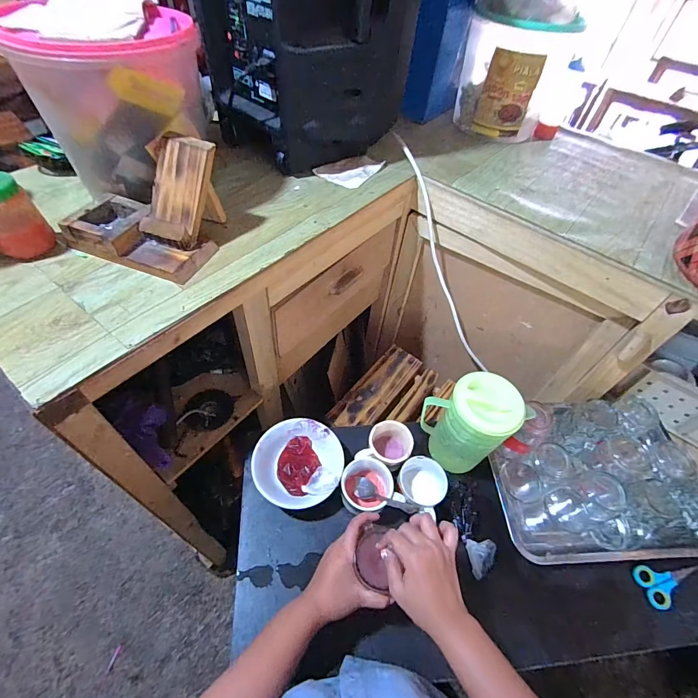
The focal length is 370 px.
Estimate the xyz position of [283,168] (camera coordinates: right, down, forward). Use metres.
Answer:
(-0.133, -0.365, 0.739)

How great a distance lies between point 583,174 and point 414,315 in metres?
0.523

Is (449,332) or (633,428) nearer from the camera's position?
(633,428)

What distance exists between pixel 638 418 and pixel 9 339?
993 mm

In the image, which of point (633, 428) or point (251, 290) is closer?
point (251, 290)

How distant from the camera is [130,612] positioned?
1.128 metres

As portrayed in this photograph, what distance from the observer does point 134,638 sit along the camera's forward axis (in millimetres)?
1093

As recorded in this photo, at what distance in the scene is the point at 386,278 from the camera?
1.014 m

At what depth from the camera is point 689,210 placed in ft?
2.594

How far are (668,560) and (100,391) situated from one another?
0.923m

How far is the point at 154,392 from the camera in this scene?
68.3 centimetres

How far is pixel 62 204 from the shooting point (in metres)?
0.631

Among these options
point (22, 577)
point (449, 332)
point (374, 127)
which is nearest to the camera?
point (374, 127)

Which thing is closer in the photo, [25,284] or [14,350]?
[14,350]

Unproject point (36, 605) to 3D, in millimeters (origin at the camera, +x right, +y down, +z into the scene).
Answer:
(-956, 785, 1119)

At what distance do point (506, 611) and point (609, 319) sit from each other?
1.874ft

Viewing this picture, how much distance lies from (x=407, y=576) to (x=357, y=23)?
32.59 inches

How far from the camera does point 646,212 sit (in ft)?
2.542

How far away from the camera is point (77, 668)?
41.24 inches

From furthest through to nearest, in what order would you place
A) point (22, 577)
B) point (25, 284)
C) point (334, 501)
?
point (22, 577) > point (334, 501) > point (25, 284)

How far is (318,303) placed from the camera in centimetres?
75.9

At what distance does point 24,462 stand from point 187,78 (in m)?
1.515

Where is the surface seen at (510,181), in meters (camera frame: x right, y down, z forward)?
(0.356, -0.371, 0.808)
